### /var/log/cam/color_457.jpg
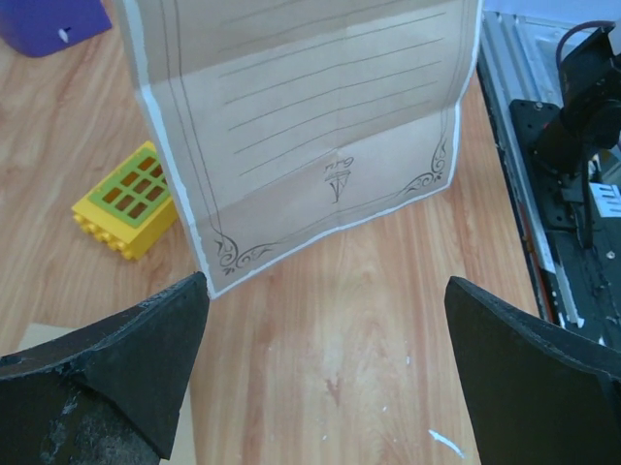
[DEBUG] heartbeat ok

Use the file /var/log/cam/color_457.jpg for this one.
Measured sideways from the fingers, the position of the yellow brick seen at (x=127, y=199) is 0.18 m to the left.
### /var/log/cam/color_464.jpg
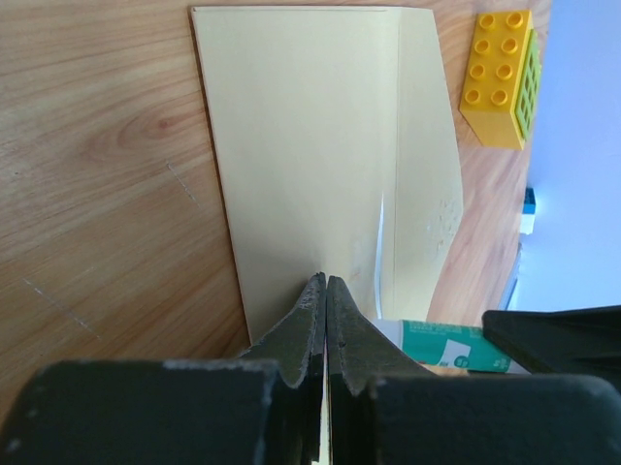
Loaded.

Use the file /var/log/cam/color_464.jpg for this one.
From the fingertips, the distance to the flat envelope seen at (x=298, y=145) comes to 0.05 m.
